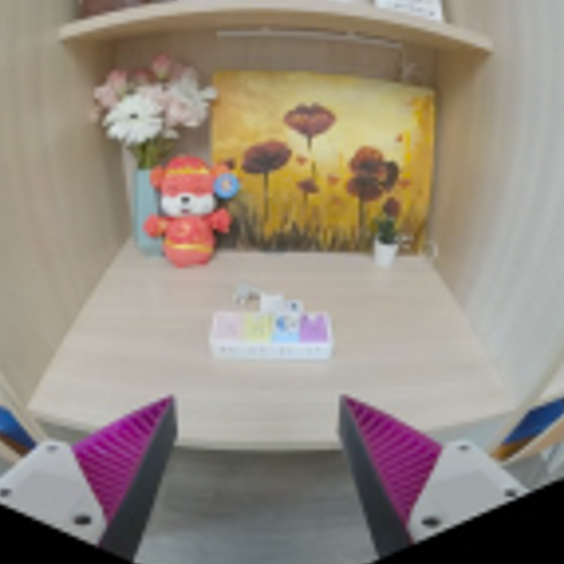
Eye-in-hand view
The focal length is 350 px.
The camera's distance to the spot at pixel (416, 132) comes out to 679 millimetres.
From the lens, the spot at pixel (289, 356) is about 517 millimetres away.
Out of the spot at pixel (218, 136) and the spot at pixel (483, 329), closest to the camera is the spot at pixel (483, 329).
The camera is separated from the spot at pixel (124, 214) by 795 millimetres.
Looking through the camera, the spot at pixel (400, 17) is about 393 millimetres away.
